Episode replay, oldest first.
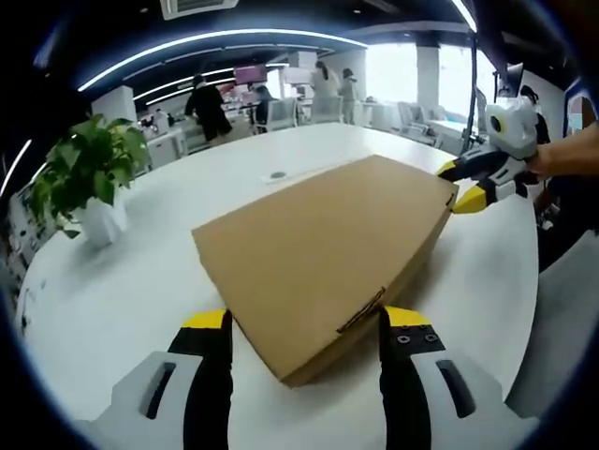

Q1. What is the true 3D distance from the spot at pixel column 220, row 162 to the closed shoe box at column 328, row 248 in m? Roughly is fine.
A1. 0.63

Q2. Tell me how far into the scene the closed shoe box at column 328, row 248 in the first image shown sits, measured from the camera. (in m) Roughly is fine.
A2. 0.13

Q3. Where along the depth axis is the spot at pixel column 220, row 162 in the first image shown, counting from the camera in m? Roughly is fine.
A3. 0.62

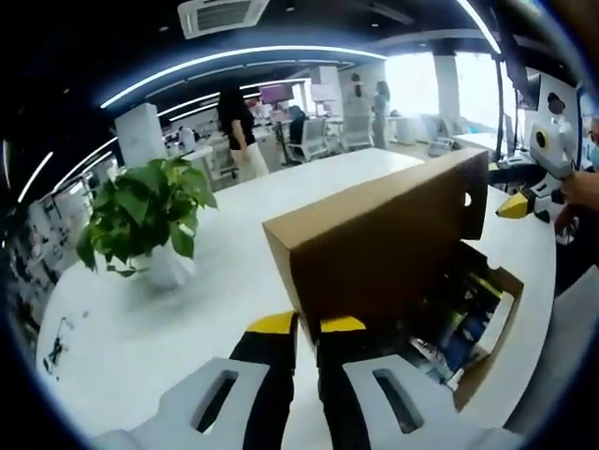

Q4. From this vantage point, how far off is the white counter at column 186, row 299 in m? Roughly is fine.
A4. 0.36

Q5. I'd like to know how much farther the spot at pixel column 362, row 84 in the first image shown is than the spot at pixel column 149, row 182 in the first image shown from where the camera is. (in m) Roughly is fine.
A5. 3.76

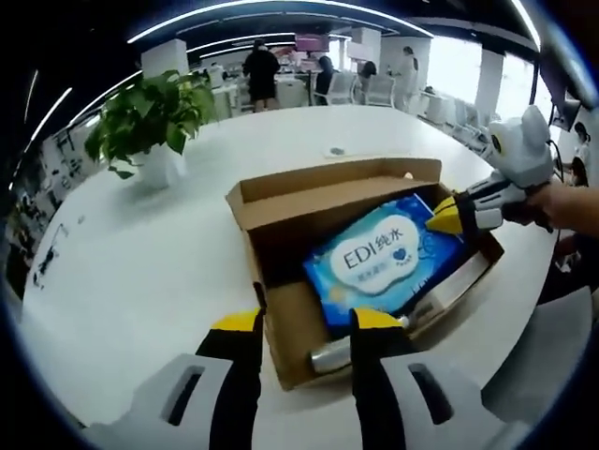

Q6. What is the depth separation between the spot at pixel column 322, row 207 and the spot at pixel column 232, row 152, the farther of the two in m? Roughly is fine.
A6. 0.32

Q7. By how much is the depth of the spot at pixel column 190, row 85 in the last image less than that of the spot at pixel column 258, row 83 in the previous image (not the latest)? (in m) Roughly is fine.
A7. 4.58

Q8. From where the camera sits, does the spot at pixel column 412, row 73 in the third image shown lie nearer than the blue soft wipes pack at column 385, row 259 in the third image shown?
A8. No

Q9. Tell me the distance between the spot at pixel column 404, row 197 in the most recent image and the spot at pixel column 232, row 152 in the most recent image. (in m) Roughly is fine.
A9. 0.49

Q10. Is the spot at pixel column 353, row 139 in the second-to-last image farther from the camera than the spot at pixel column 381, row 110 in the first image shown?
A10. No

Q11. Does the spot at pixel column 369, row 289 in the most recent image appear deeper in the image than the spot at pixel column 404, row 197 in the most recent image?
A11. No

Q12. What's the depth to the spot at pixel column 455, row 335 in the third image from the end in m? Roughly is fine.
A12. 0.14

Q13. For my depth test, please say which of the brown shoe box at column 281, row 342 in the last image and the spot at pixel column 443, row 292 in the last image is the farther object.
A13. brown shoe box at column 281, row 342 in the last image

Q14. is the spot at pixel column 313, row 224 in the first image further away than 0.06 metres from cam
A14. Yes

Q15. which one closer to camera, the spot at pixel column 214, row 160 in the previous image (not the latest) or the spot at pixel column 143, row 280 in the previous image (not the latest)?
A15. spot at pixel column 143, row 280 in the previous image (not the latest)

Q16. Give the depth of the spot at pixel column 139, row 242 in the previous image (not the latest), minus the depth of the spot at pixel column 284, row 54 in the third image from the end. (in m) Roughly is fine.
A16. -4.30

